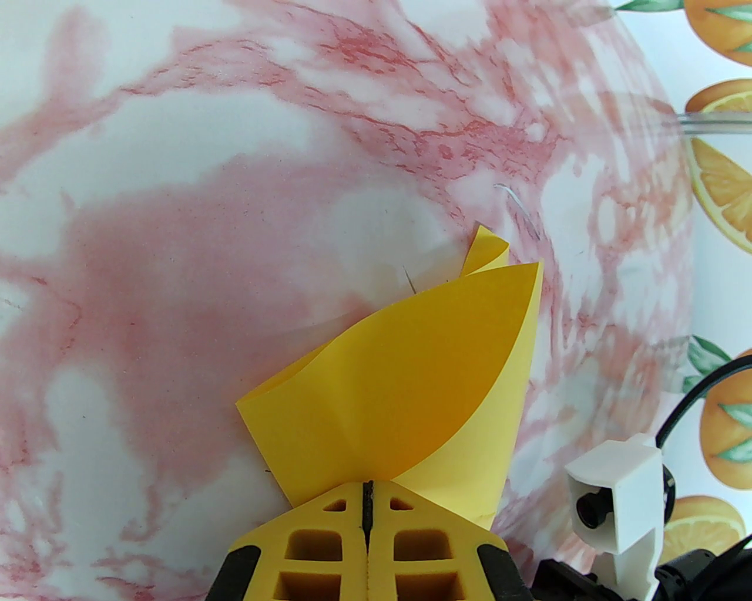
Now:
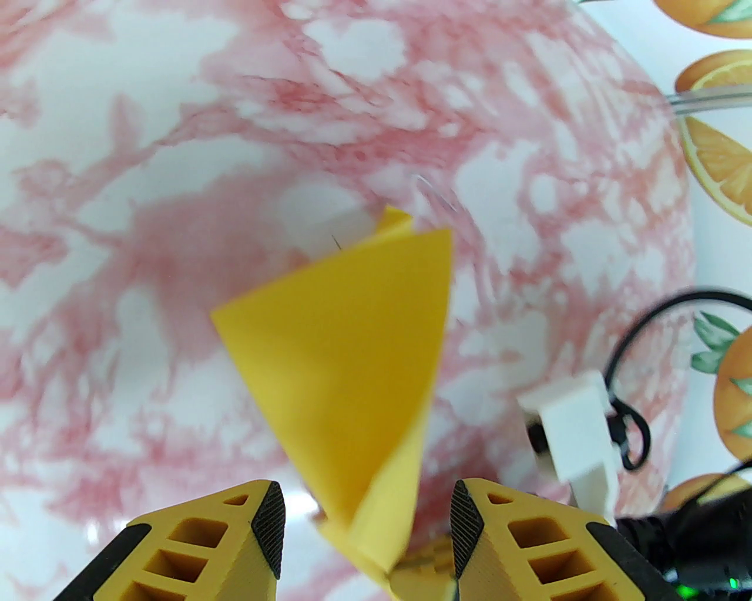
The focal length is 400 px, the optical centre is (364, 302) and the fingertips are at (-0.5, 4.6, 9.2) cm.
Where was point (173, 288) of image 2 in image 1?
[146, 365]
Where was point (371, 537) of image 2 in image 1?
out of view
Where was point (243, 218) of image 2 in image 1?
[272, 238]
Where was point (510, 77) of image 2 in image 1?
[580, 79]
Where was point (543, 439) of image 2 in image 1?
[606, 511]
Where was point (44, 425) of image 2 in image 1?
out of view
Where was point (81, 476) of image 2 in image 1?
out of view
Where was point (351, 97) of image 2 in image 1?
[434, 64]
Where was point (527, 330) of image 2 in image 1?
[583, 381]
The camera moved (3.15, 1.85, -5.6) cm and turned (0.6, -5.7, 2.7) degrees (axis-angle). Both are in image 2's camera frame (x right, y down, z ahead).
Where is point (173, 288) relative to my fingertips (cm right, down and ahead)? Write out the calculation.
In image 1: (146, 365)
Lens distortion: small
Corrected for the turn = (146, 365) rotated by (-0.6, 5.7, -2.7) degrees = (198, 375)
Shift in y = 375 - 288 = 87 px
Pixels from centre = 375 - 302 = 73 px
Depth = (focal length · move down - pixels from centre · move ahead) / shift = (400 · 1.85 - 73 · (-5.6)) / 87 = (740 - (-408.8)) / 87 = 1148.8 / 87 = 13.2 cm
Right of the camera ≈ -6.9 cm
Down from the camera ≈ -0.5 cm
From the fingertips = (right, down, depth) - fingertips = (-6.9, -0.5, 13.2) - (-0.5, 4.6, 9.2) = (-6.4, -5.1, 4.0) cm
Between the fingers? no
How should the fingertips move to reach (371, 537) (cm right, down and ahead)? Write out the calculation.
In image 1: out of view, so can't triangulate
Depth ≈ 15.7 cm
Right of the camera ≈ 0.3 cm
Down from the camera ≈ 10.7 cm
From the fingertips = (right, down, depth) - fingertips = (0.3, 10.7, 15.7) - (-0.5, 4.6, 9.2) = (0.8, 6.1, 6.5) cm
Between the fingers? no
